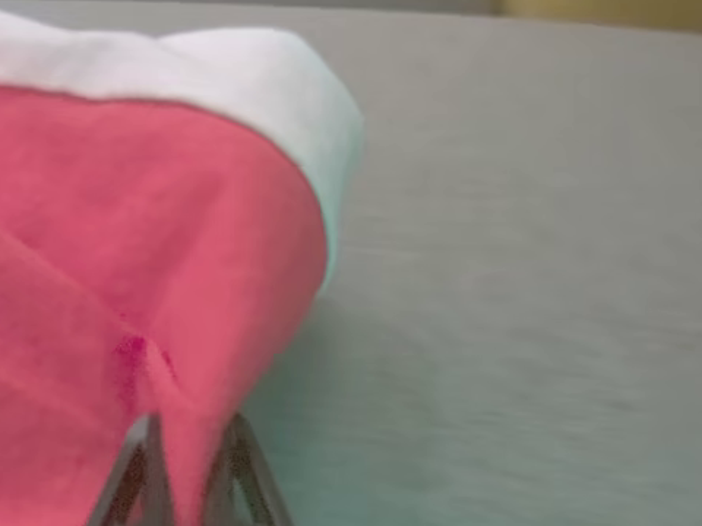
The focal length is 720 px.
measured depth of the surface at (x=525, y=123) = 244 millimeters
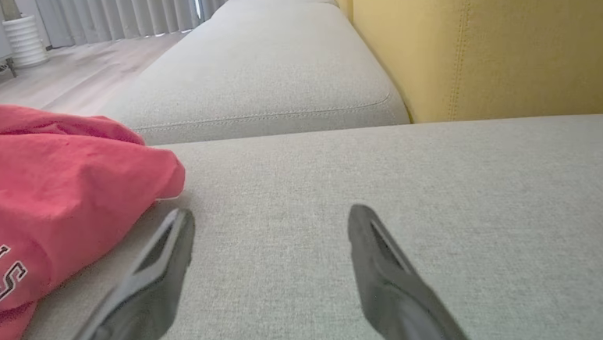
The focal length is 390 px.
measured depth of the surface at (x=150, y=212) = 285 millimeters
